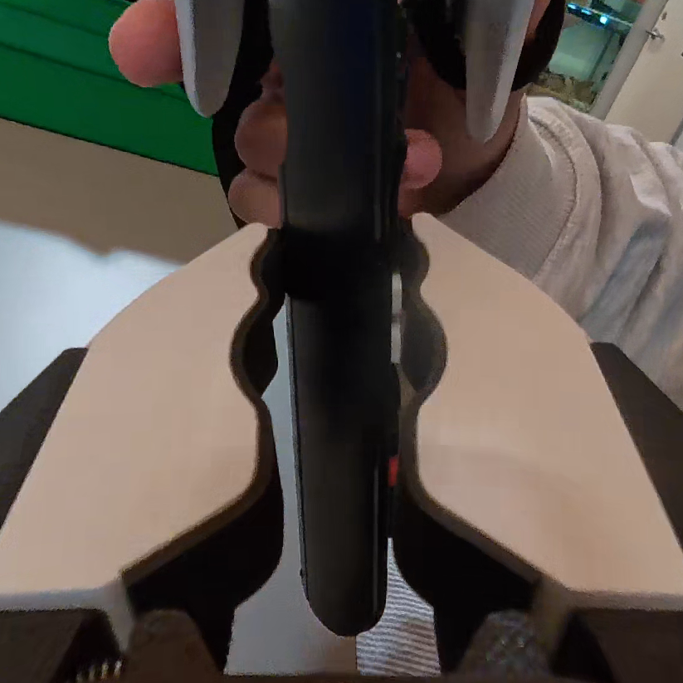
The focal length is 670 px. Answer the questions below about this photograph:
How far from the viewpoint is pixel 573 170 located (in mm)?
313

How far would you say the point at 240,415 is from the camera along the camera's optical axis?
0.084 meters

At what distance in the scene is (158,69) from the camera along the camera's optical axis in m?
0.165

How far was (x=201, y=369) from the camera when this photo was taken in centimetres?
9.0

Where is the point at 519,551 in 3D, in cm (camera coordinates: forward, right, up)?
(6.9, 1.8, -2.0)

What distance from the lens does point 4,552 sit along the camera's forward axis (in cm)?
7.0

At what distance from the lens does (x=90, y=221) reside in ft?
1.227

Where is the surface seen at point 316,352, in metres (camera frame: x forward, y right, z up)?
(0.130, -0.005, -0.001)

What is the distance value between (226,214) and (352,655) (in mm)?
296

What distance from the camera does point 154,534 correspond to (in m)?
0.071

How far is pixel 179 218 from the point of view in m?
0.411

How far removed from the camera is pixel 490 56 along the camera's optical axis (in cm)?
13.2

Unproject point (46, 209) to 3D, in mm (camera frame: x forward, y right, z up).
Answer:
(368, -164, 76)
